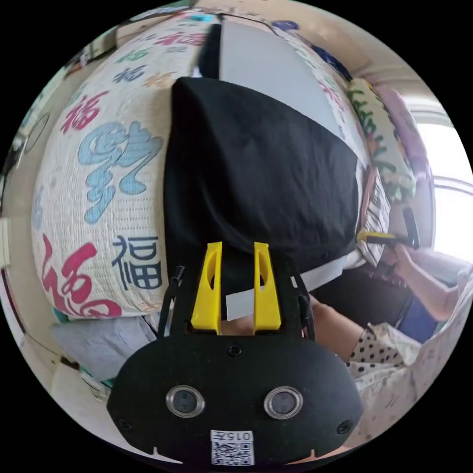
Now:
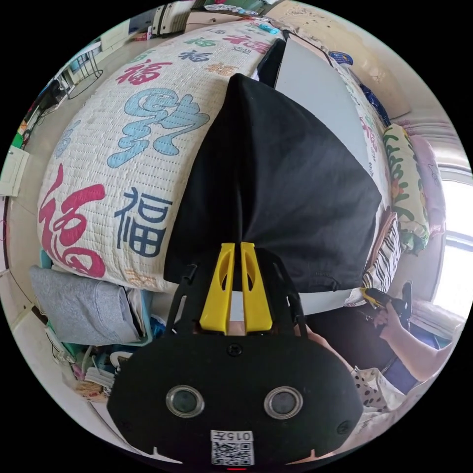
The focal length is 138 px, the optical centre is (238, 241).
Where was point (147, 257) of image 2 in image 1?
[154, 289]
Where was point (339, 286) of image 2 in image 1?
[332, 255]
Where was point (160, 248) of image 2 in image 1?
[161, 278]
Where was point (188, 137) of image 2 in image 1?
[149, 168]
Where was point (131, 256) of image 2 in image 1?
[139, 292]
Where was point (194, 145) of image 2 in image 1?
[157, 175]
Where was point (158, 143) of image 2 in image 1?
[124, 185]
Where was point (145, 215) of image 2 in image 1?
[138, 255]
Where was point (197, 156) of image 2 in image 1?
[164, 186]
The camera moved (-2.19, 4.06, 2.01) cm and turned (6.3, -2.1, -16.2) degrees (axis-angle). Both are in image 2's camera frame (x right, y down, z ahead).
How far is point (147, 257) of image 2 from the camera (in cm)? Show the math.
Match in image 1: (154, 289)
Lens distortion: too large to triangulate
Depth by eye ~ 20.2 cm
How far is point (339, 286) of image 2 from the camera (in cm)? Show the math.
Match in image 1: (332, 255)
Lens distortion: too large to triangulate
Depth by eye ~ 34.7 cm
